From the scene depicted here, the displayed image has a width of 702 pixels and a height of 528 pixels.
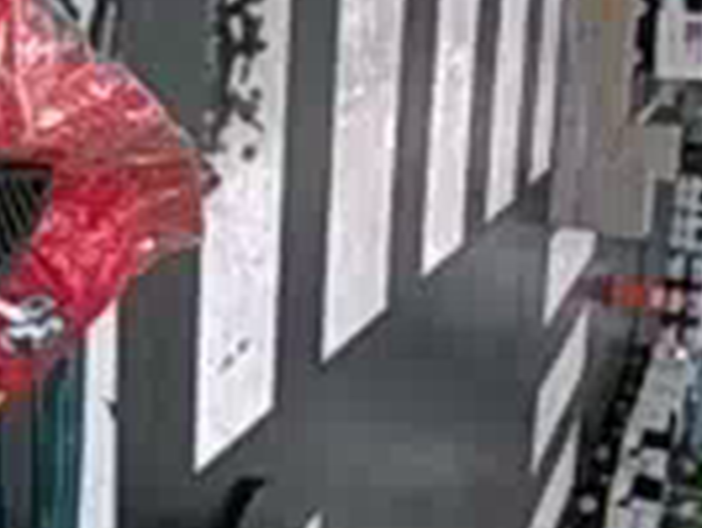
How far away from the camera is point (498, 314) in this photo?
17.988ft

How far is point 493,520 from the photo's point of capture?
6132 mm

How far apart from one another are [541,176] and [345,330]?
2.898 m

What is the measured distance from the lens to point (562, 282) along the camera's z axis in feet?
23.952

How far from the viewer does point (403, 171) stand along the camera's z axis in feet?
12.106

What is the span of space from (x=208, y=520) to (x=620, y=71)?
526.9cm

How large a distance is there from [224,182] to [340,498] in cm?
144.6

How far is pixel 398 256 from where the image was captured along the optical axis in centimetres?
378.2

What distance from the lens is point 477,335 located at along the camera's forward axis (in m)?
5.119

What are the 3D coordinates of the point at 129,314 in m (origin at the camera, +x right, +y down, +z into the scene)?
(-0.410, 0.088, 2.188)

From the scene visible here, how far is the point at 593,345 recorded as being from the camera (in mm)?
9368

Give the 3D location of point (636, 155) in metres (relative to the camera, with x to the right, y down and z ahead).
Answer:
(1.845, -0.706, 7.277)

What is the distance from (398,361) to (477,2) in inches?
55.93

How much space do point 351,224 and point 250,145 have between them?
76.7 cm

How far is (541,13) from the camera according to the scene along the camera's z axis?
17.896 ft

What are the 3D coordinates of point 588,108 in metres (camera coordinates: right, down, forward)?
(1.404, -0.924, 6.632)

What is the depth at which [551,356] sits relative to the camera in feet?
23.698
